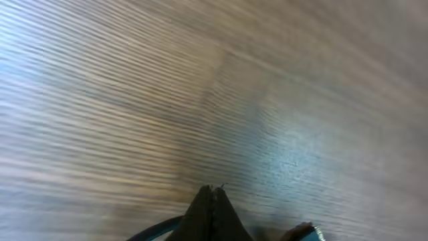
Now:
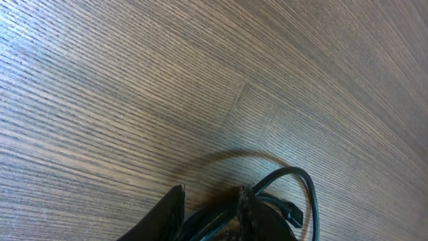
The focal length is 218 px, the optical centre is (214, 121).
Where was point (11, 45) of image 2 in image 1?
out of view
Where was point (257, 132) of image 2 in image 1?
[248, 111]
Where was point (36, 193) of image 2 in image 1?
out of view
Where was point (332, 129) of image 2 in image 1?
[344, 98]
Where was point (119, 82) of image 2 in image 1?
[57, 67]
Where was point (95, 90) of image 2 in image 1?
[27, 81]
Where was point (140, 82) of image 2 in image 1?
[85, 65]
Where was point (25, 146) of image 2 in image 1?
out of view
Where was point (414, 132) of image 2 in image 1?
out of view
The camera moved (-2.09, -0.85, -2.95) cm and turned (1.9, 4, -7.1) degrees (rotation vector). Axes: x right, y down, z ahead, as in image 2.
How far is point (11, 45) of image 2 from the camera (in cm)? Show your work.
Match in image 1: out of view, so can't triangulate
Estimated depth ≈ 10.3 cm
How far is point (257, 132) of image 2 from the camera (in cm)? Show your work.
Match in image 1: (248, 111)
Lens distortion: small
Without the rotation = (248, 111) rotated by (-1.9, -4, 7.1) degrees = (233, 122)
Parallax in x = 233 - 257 = -24 px
Pixels from centre = 233 - 214 = 19 px
Depth = (focal length * move right - pixels from centre * move ahead) / parallax = (218 * (-2.09) - 19 * (-2.95)) / (-24) = (-455.62 - (-56.05)) / (-24) = -399.57 / (-24) = 16.6 cm
